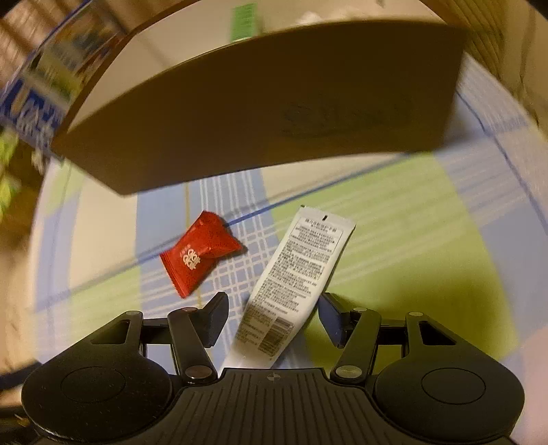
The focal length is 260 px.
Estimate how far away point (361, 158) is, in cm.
19.3
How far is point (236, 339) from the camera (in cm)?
17.3
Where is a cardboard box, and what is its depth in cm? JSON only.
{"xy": [179, 105], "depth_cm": 14.2}
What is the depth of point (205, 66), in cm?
11.4
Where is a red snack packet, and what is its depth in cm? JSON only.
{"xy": [206, 241], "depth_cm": 19.3}
